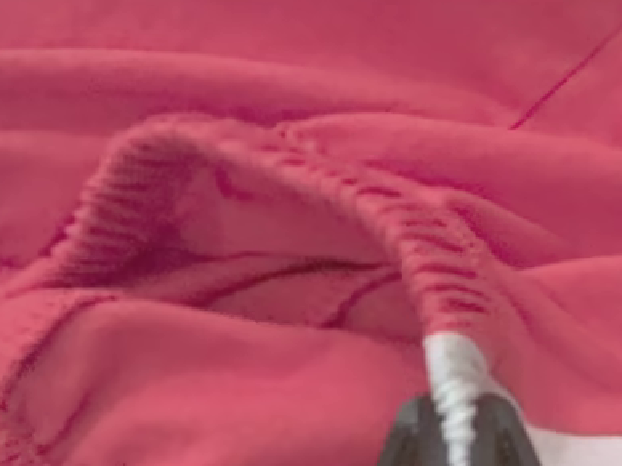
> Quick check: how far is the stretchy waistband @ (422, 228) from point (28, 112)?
7.0 centimeters
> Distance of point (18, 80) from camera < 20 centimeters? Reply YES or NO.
YES
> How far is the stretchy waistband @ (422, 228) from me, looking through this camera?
11.2 centimeters
